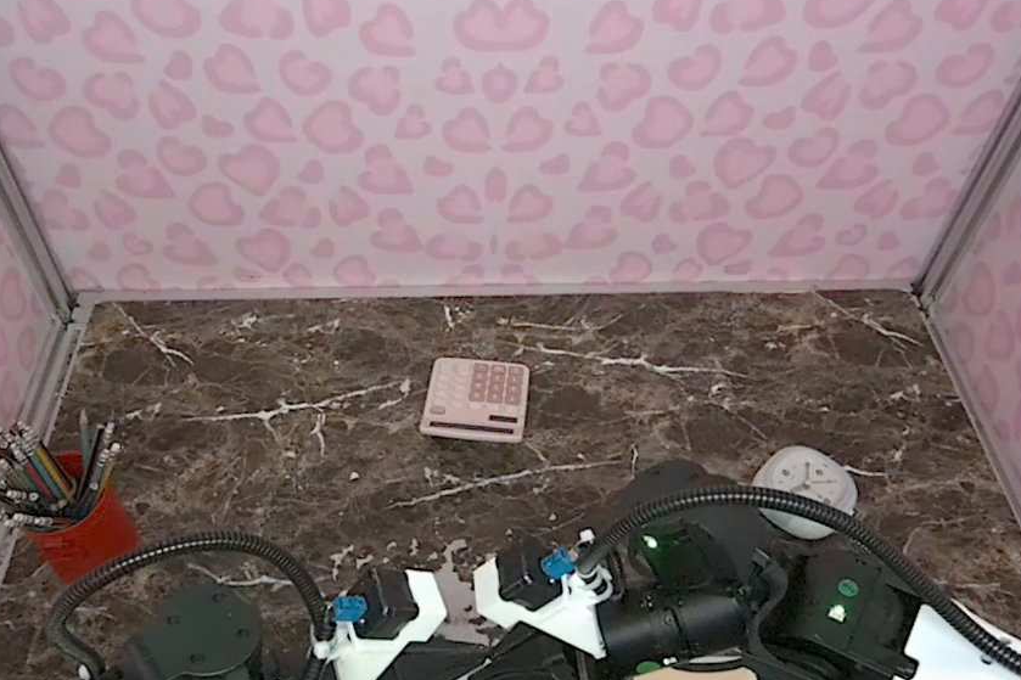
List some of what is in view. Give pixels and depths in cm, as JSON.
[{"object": "pink calculator", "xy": [473, 400], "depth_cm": 109.3}, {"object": "coloured pencils bundle", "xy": [20, 479], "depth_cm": 86.4}]
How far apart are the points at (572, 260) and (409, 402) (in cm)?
31.3
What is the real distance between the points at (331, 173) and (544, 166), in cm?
26.3
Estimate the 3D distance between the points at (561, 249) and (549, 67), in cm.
26.8
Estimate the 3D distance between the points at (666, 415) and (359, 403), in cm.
37.3
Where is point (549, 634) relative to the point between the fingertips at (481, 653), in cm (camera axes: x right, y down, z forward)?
3.9, -3.0, -6.0
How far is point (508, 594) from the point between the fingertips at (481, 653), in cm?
10.0
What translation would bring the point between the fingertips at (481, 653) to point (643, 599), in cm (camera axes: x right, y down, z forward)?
10.2, -4.6, -3.5
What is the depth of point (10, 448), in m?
0.846
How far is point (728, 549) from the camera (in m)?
0.511
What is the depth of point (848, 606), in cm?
50.7
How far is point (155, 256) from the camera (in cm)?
122.4
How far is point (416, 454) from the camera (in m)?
1.065
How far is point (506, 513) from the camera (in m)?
1.016
